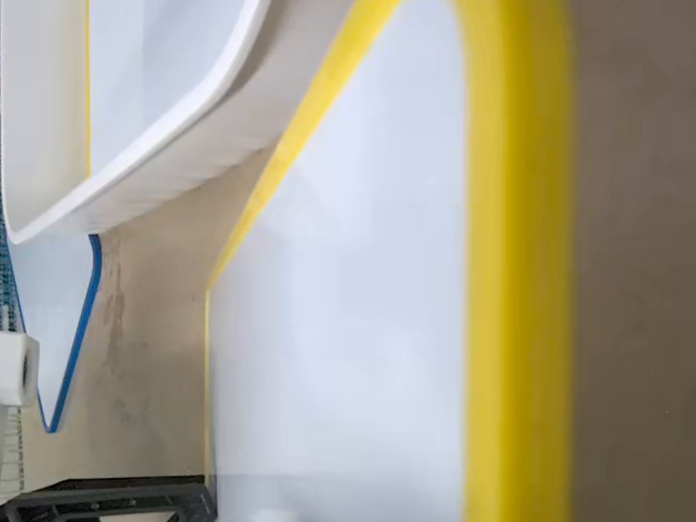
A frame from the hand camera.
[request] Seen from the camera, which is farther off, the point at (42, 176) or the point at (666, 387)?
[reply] point at (42, 176)
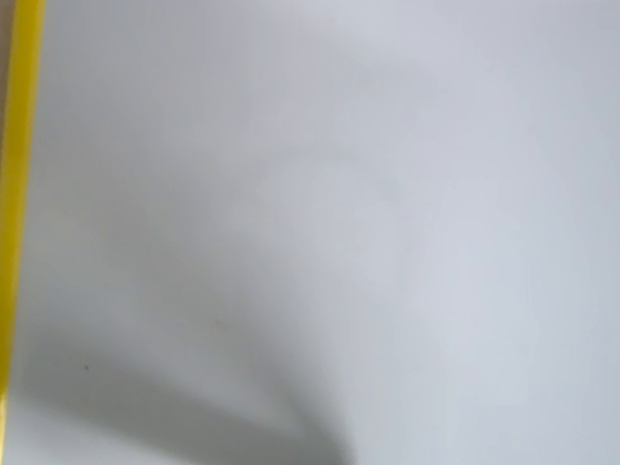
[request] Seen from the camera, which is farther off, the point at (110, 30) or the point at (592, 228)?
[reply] point at (592, 228)
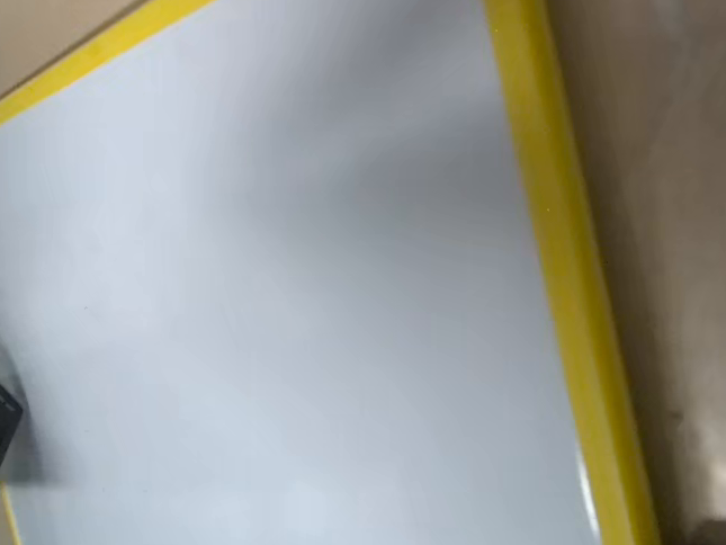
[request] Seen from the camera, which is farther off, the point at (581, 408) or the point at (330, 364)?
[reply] point at (330, 364)
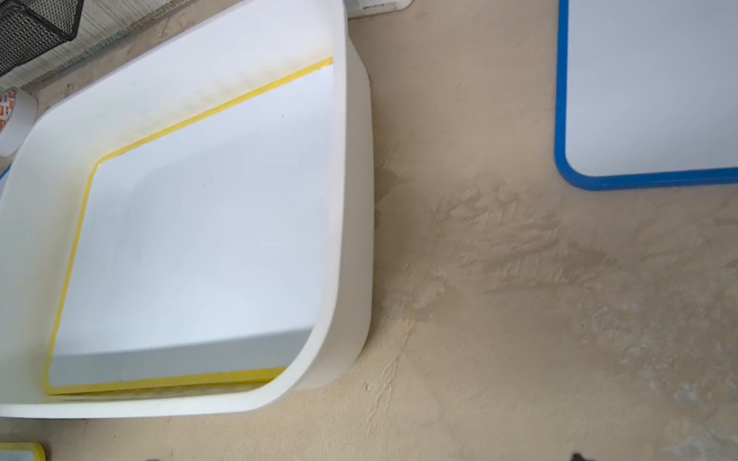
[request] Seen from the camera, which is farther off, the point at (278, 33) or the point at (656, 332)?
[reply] point at (278, 33)
